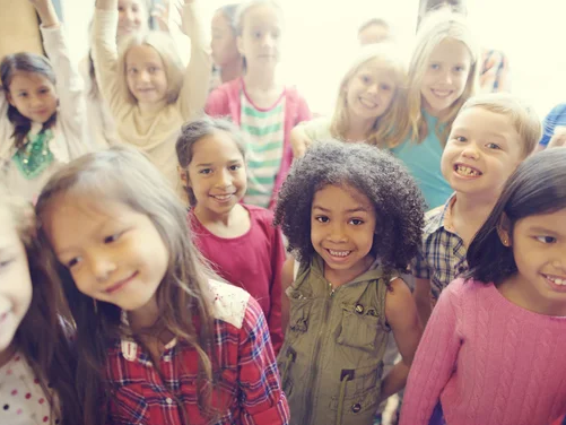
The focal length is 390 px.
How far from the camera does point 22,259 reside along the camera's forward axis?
0.62 m

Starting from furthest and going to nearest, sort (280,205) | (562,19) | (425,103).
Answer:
(562,19) > (425,103) > (280,205)

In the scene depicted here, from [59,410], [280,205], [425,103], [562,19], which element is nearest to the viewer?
[59,410]

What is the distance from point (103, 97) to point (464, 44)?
1.38 m

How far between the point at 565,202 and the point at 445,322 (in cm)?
31

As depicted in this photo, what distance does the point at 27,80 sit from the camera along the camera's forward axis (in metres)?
1.39

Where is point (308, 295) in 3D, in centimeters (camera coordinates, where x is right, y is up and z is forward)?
(7, -21, 98)

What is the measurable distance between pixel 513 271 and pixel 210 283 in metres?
0.60

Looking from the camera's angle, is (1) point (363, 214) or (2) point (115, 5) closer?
(1) point (363, 214)

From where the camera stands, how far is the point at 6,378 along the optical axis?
0.69m

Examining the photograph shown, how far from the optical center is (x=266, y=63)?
1551 mm

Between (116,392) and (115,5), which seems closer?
(116,392)

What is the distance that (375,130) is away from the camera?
1.42 m

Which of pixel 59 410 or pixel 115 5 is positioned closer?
pixel 59 410

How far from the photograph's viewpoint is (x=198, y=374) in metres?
0.73

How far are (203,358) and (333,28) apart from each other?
187 cm

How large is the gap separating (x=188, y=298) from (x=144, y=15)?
154 centimetres

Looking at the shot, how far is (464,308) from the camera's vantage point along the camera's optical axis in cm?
75

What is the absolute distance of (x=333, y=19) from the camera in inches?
79.9

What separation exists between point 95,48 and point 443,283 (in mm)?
1500

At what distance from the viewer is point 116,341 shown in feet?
2.45

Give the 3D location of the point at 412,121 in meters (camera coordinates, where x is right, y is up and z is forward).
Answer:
(0.45, 0.32, 1.33)

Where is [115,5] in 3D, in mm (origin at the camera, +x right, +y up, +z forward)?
(-609, 757, 1449)
